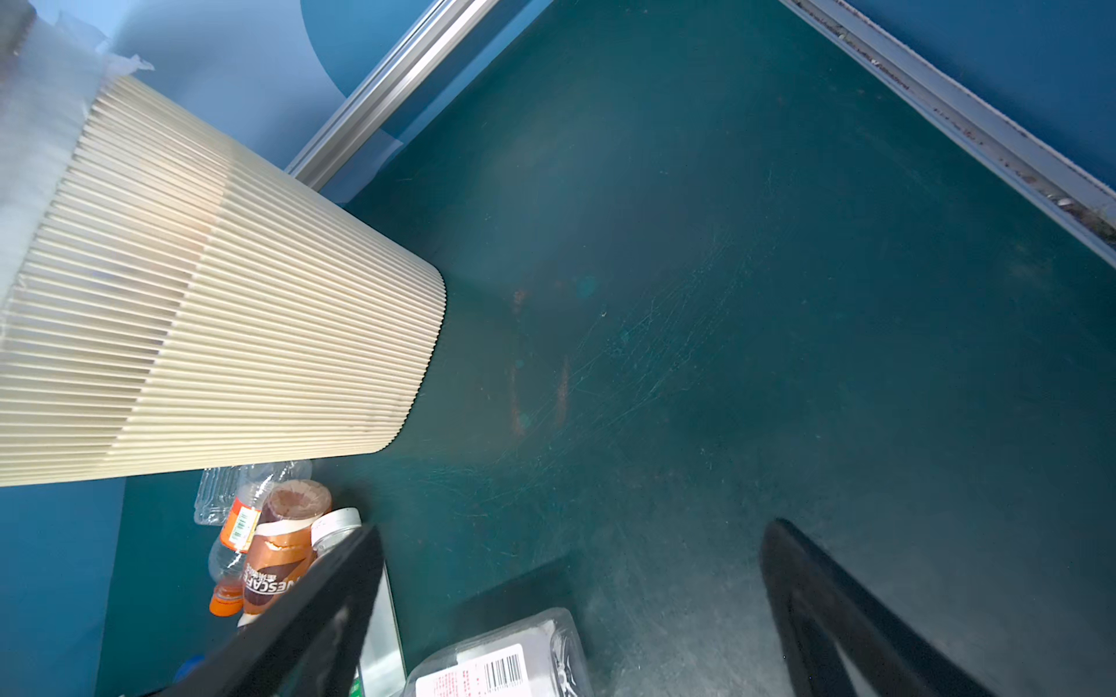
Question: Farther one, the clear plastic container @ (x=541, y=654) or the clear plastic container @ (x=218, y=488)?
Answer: The clear plastic container @ (x=218, y=488).

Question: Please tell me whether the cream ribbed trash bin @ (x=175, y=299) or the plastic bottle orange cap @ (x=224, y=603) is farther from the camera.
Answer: The plastic bottle orange cap.

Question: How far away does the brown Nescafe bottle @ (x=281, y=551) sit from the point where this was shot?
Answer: Approx. 353 mm.

